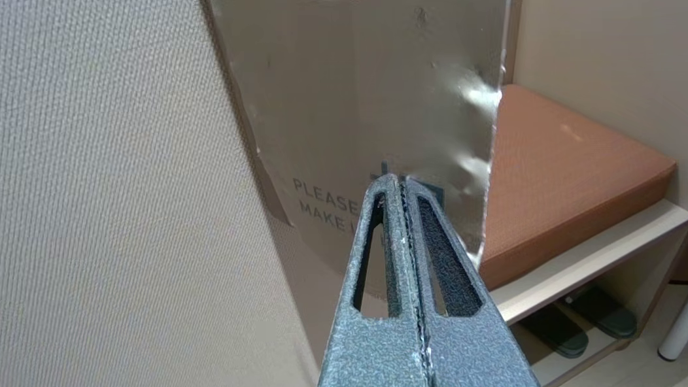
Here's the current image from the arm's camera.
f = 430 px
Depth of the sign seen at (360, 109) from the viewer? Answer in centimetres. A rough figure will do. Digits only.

13

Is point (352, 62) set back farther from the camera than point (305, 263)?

No.

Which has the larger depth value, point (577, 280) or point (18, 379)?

point (577, 280)

